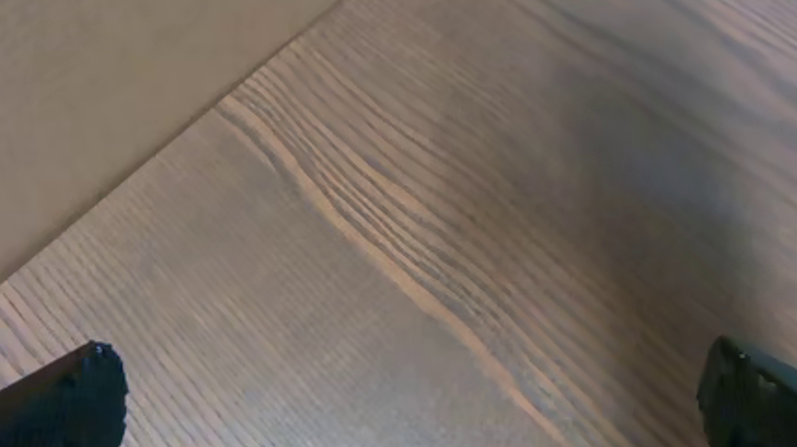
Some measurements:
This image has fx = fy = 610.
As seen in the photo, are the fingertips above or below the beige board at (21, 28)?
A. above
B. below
B
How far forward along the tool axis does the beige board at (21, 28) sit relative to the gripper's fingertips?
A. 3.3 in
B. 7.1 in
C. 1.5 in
B
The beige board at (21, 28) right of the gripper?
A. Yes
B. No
B
